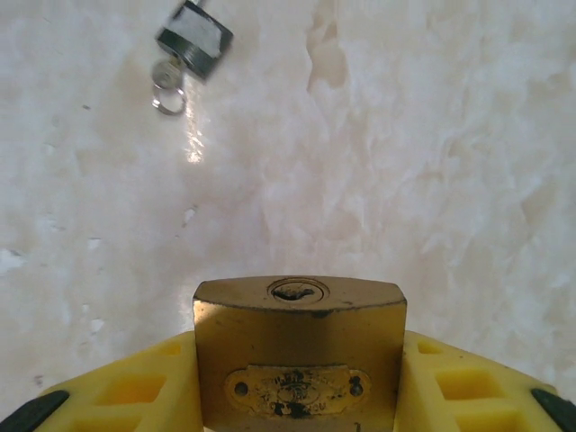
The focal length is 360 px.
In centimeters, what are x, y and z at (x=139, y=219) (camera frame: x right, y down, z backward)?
(-8.6, 0.0, -20.3)

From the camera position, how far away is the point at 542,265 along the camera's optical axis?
10.99 inches

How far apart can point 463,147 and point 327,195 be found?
10.7 cm

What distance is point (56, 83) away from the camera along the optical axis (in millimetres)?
186

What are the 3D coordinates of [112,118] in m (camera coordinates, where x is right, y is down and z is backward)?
(-0.097, -0.056, -0.194)

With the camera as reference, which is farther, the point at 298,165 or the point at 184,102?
the point at 298,165

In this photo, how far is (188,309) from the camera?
0.707 ft

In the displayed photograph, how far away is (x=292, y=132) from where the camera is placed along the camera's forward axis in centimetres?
21.9

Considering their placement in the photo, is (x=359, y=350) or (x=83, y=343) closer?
(x=359, y=350)

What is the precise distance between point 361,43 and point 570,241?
0.758ft

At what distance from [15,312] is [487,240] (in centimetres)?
30.9

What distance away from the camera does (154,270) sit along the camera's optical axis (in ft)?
0.683

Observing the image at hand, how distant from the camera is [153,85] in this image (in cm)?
19.7

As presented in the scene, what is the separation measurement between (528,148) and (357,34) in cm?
15.7

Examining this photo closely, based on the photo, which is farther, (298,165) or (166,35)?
(298,165)

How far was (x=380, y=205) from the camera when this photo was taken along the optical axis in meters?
0.239

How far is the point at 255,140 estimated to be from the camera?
214 millimetres

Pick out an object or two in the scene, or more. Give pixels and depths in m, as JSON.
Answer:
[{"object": "brass padlock", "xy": [299, 359], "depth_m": 0.075}]
